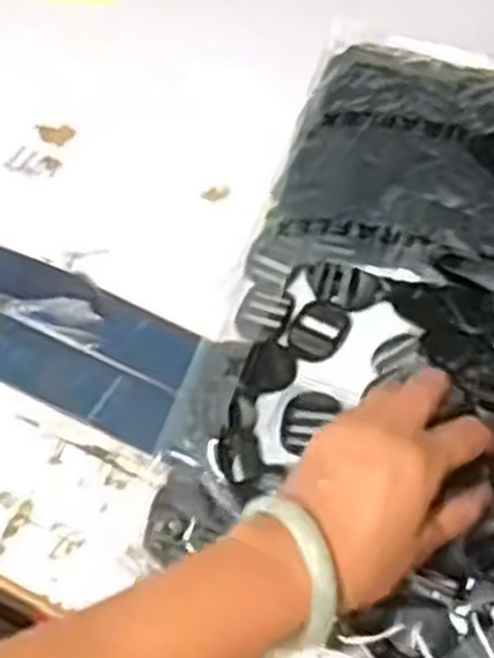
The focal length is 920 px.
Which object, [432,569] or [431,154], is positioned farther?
[431,154]

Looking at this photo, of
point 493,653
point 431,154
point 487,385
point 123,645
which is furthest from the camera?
point 431,154

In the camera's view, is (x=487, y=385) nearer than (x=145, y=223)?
Yes

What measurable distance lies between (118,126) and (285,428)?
0.873ft

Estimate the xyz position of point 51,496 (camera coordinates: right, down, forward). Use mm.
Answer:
(-105, 90, 525)

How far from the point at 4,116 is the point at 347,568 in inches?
16.30

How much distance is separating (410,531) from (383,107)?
0.279 metres

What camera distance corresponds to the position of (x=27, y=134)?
25.81 inches

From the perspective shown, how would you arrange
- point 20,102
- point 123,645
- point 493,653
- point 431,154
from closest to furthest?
1. point 123,645
2. point 493,653
3. point 431,154
4. point 20,102

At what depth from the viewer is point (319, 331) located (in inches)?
21.51

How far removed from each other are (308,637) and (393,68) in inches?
14.45

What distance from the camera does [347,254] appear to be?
0.542 m

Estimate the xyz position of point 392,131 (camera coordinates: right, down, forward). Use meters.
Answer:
(0.091, -0.124, 0.562)

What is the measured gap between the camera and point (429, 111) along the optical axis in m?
0.576

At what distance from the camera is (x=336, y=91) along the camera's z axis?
0.596 m

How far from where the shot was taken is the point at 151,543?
50.1cm

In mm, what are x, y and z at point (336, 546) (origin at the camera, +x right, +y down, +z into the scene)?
(42, 99, 431)

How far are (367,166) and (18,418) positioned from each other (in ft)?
0.843

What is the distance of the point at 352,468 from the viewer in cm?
43.4

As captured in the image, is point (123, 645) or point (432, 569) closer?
point (123, 645)

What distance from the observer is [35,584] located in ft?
1.653

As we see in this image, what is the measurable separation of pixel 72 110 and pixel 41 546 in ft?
1.023

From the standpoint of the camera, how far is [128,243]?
59.6 cm
